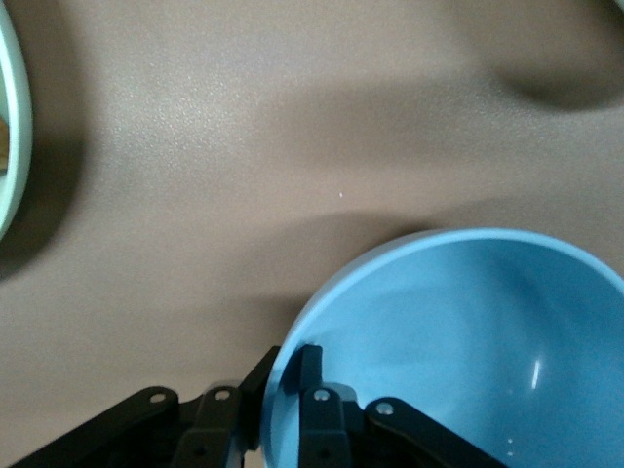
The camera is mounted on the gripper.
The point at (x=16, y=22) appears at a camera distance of 0.14m.
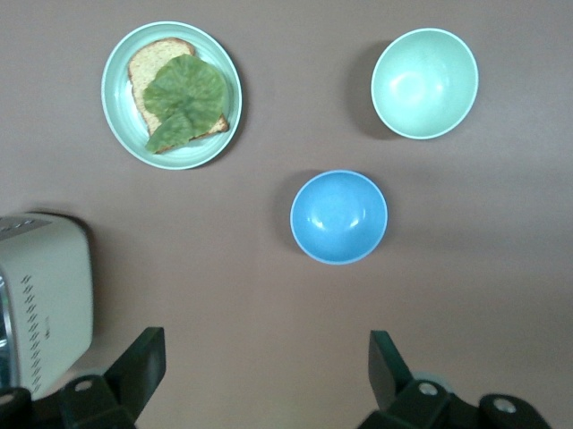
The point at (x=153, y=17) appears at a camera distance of 0.48m.
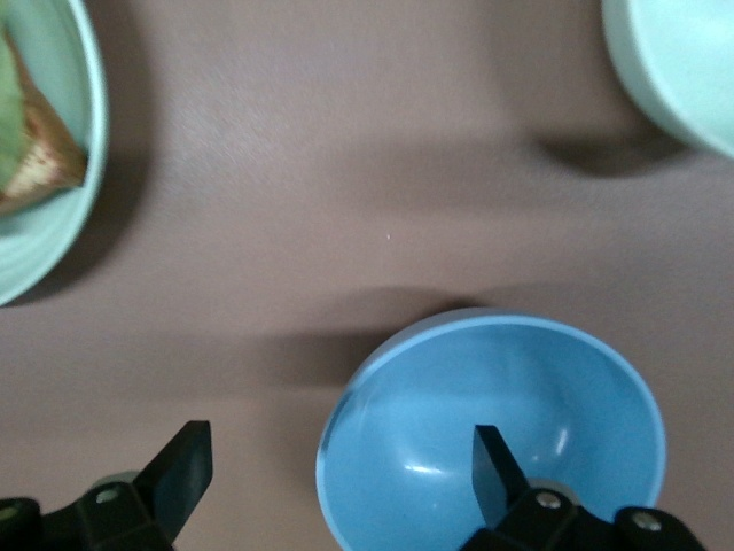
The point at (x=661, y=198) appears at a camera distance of 0.20m.
